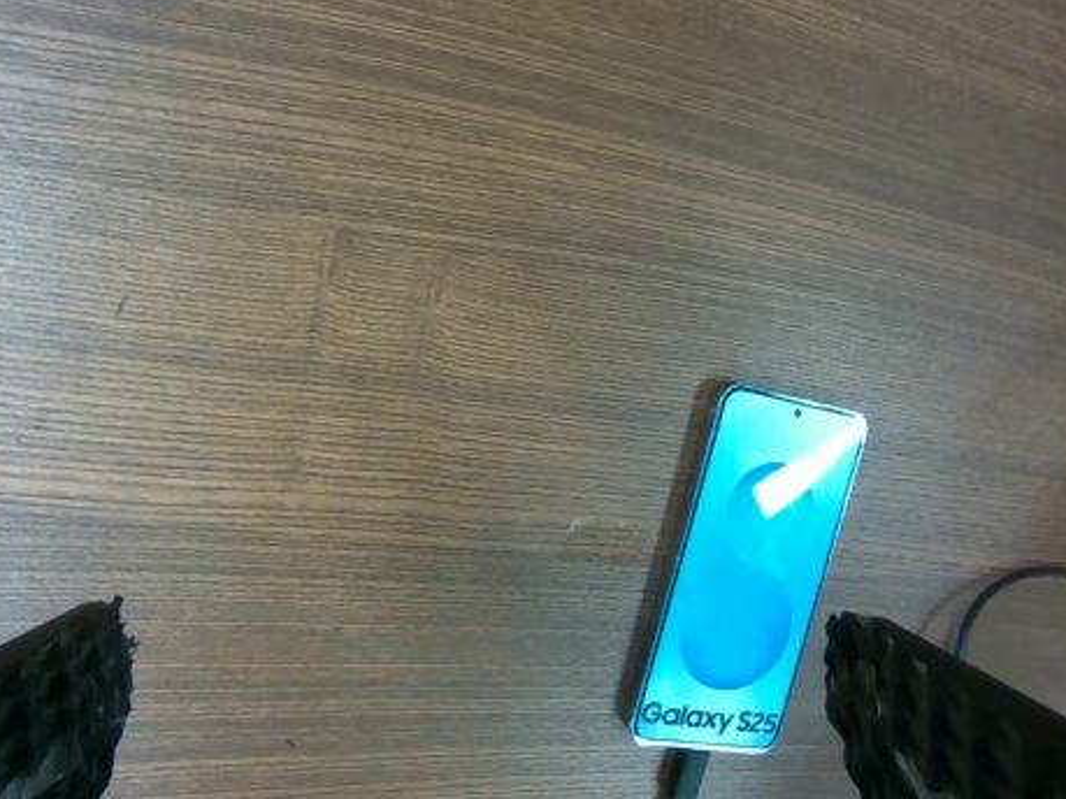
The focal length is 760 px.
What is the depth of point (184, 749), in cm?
25.3
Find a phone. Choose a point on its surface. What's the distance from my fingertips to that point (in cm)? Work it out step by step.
Where the fingertips would meet: at (486, 650), depth ≈ 9.5 cm
Phone: at (783, 449), depth ≈ 29.5 cm
Forward = object depth − fingertip depth = 29.5 − 9.5 = 20.0 cm
Right of the fingertips ≈ 11.5 cm
Down from the fingertips ≈ -0.8 cm
Straight-line distance = √(forward² + right² + down²) = √(20.0² + 11.5² + (-0.8)²) = 23.1 cm
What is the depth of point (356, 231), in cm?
24.8
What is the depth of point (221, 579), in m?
0.249
